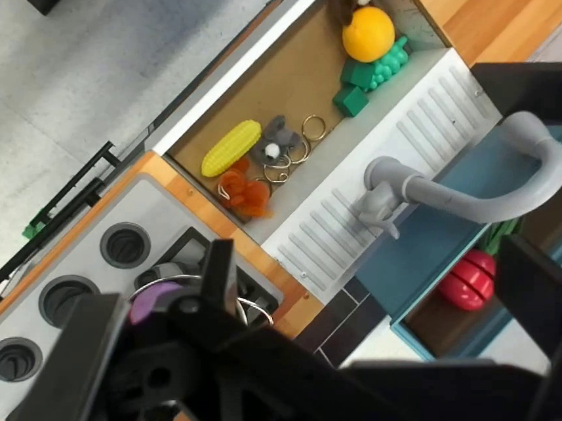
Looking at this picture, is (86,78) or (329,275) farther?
(86,78)

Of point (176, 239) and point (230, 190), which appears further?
point (230, 190)

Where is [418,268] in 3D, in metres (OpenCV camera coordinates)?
(0.136, 0.058, 0.471)

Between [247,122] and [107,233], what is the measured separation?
213mm

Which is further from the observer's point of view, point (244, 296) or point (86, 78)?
point (86, 78)

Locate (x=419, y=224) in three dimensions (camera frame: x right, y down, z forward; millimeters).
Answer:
(148, 15, 512)

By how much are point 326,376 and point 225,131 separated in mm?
536

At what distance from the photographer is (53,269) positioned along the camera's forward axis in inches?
18.92

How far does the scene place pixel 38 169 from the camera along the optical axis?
981 mm

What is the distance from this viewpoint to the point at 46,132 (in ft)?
3.175

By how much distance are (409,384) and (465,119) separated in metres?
0.534

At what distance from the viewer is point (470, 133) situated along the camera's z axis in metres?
0.570

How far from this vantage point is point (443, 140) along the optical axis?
56.5cm

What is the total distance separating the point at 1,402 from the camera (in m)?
0.488

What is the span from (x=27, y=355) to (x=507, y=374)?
50.5 cm

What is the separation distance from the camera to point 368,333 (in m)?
0.539

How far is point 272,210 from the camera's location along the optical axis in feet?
1.921

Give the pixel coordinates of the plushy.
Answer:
(151, 298)
